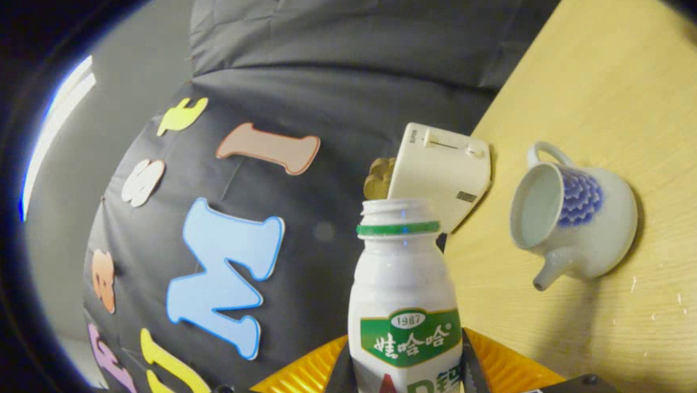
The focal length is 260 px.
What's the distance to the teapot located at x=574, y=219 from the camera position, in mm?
Roughly 90 millimetres from the viewpoint.
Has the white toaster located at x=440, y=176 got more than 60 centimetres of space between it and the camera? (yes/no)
no
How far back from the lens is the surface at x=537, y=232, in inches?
Roughly 5 inches from the viewpoint.
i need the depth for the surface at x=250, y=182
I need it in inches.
Around 26 inches.
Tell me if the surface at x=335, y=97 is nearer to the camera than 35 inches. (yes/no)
yes
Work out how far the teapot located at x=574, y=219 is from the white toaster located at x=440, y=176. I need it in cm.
Close to 30 centimetres.
